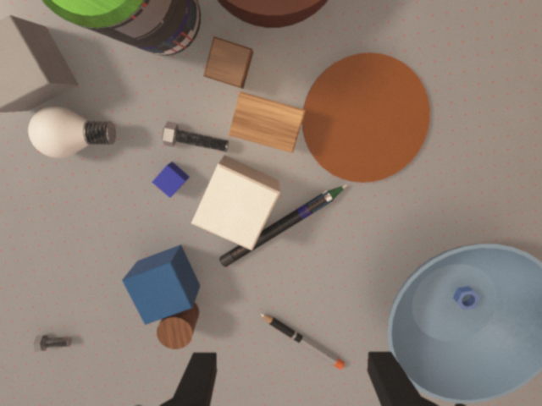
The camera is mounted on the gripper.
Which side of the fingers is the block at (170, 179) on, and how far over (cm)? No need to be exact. That's 8 cm to the left.
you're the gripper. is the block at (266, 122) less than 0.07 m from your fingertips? No.
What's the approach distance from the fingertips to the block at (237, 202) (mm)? 123 mm or so.
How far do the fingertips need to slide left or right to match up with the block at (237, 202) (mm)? About 30 mm to the left, I think.
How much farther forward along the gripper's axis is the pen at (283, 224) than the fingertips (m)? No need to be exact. About 0.16 m, forward only.
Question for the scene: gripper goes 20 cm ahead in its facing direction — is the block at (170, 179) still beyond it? No.
